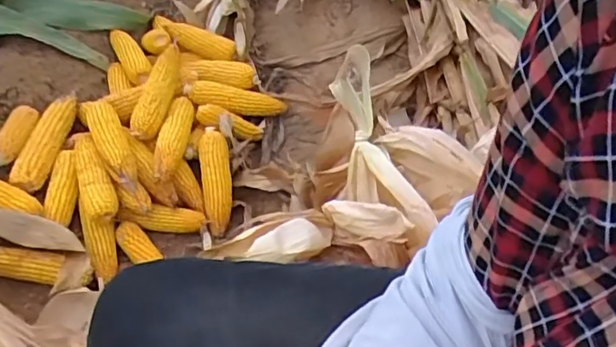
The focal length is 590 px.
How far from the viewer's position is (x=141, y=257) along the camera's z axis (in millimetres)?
1035

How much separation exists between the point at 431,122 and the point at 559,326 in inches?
34.22

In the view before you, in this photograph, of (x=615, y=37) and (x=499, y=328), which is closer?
(x=615, y=37)

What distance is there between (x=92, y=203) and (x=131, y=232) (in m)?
0.085

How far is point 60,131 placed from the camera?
1144 mm

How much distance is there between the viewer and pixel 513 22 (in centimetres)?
104.3

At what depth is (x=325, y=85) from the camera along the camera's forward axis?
1.331 metres

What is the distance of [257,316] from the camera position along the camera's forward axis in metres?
0.451

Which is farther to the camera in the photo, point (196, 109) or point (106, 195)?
point (196, 109)

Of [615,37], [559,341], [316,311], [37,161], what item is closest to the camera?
[615,37]

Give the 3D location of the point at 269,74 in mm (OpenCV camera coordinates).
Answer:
(-89, -229, 1361)

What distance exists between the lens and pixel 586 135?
0.825 ft

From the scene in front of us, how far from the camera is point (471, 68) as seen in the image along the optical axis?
1078mm

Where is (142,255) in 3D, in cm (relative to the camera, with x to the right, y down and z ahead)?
(-28.5, 14.1, 103.3)

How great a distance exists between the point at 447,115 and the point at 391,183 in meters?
0.462

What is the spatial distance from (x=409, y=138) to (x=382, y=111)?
400mm

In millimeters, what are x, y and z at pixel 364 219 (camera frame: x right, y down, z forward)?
(73, 58, 746)

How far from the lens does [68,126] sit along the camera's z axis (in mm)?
1160

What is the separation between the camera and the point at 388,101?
45.72 inches

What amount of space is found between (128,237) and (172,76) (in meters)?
0.332

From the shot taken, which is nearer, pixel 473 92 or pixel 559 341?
pixel 559 341

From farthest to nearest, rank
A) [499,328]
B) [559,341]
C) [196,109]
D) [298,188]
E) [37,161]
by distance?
[196,109] → [37,161] → [298,188] → [499,328] → [559,341]

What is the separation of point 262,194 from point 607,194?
2.968ft
